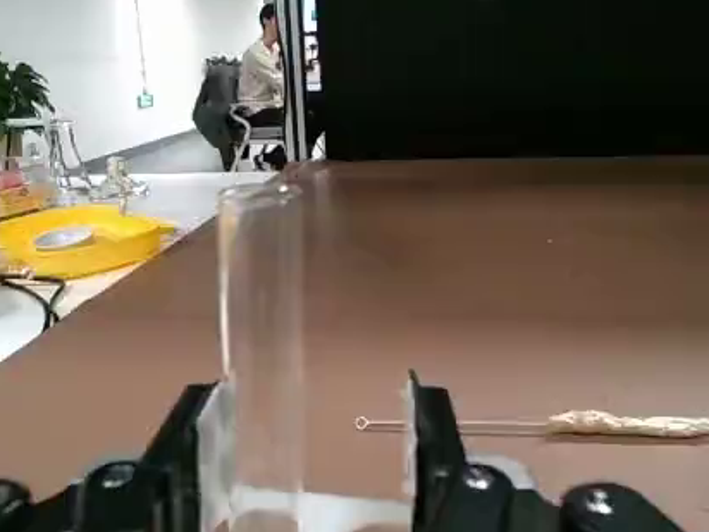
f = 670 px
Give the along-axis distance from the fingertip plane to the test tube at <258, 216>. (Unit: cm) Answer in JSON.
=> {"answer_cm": 1.0}
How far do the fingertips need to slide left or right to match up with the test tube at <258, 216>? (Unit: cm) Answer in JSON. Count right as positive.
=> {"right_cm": -1.5}
